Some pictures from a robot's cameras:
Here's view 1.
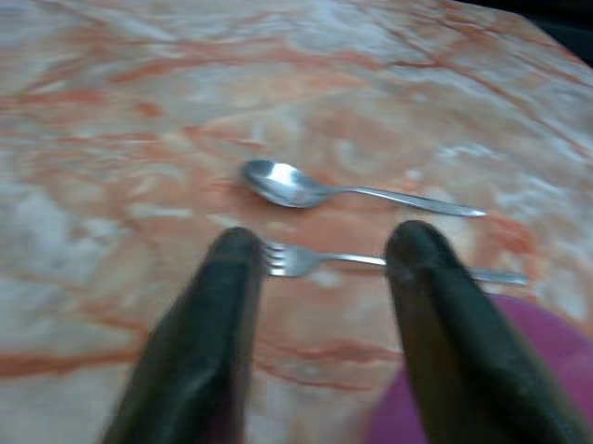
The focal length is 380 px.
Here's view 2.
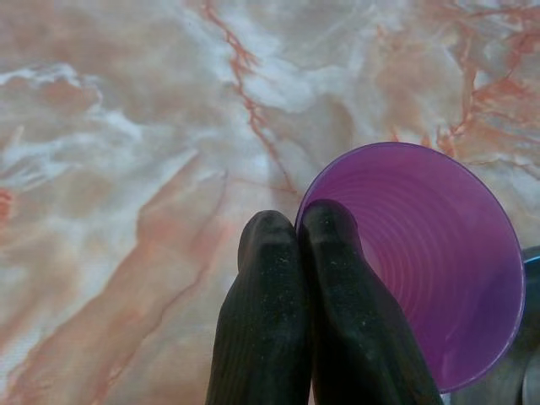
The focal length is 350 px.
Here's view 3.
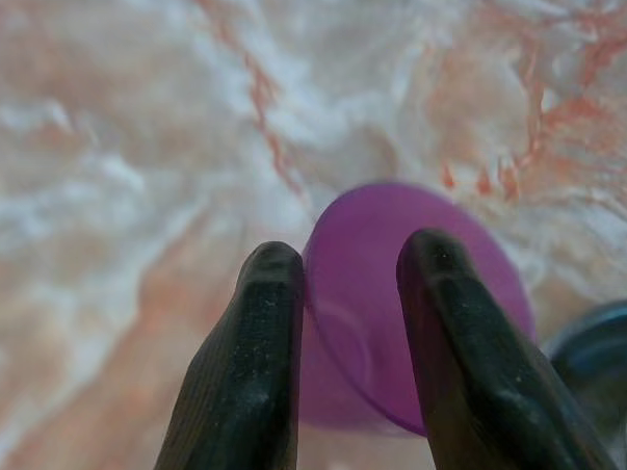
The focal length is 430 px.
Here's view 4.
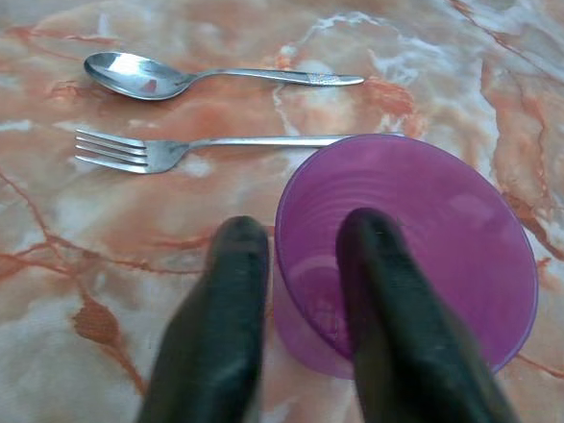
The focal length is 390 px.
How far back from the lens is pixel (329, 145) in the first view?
318 mm

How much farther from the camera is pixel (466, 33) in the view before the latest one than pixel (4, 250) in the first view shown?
142 mm

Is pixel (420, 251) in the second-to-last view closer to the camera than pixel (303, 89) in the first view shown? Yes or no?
yes

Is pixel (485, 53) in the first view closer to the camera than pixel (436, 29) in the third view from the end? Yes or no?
no

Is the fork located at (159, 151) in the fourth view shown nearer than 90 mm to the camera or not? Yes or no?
no

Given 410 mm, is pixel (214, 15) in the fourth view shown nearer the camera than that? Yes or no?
yes

